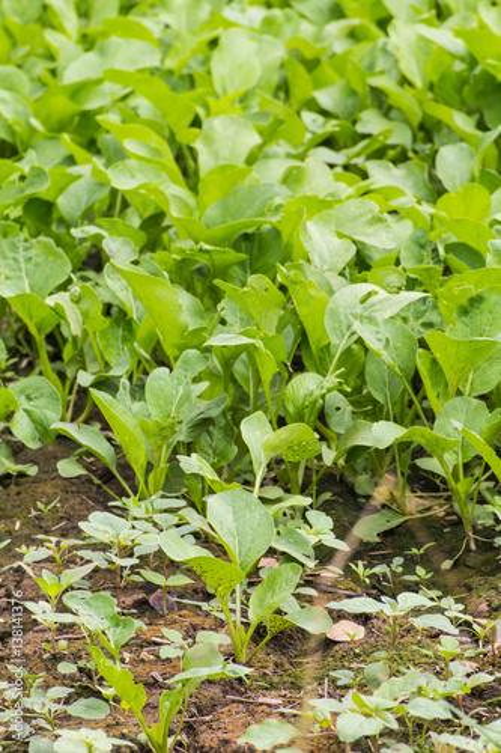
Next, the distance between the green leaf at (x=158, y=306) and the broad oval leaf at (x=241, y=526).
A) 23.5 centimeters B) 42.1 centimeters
A
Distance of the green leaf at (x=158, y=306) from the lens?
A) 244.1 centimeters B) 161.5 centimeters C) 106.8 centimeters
C
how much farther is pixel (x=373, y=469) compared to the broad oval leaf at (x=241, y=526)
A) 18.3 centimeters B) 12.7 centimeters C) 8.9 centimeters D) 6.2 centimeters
A
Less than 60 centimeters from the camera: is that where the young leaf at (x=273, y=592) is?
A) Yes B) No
B
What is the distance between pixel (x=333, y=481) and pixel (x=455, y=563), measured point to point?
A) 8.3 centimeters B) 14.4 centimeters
B
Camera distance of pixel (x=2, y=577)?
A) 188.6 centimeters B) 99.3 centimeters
B
